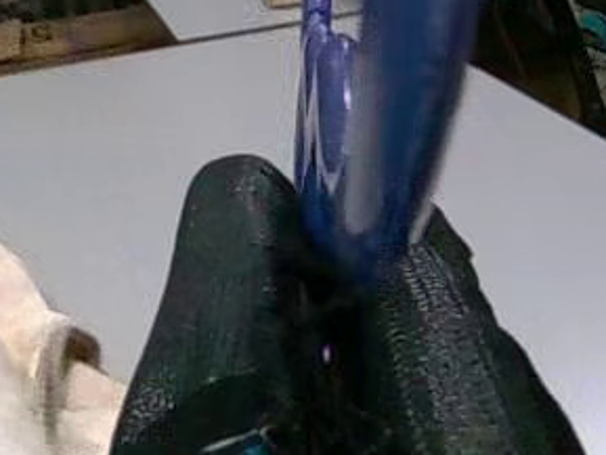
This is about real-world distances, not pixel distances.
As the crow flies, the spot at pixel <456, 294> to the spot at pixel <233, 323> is 1.8 centimeters.
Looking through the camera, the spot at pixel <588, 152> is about 54.2 centimeters away.
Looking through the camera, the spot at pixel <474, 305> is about 7.0 centimeters away.
